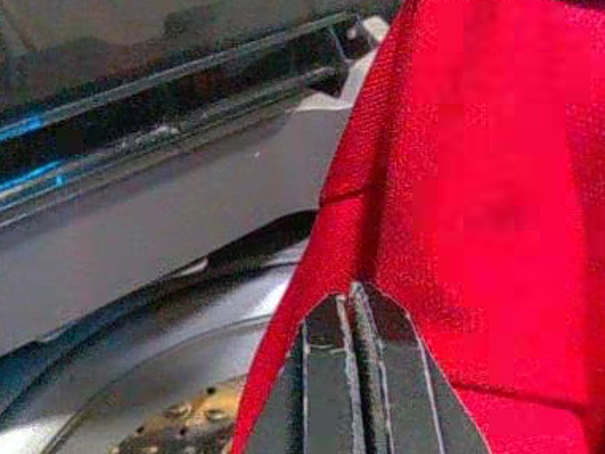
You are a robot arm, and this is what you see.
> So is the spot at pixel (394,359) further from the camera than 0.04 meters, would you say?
Yes
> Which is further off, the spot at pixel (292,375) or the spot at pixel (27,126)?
The spot at pixel (27,126)
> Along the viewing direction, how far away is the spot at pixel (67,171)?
0.28 meters
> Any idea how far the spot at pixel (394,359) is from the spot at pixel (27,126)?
0.23 meters
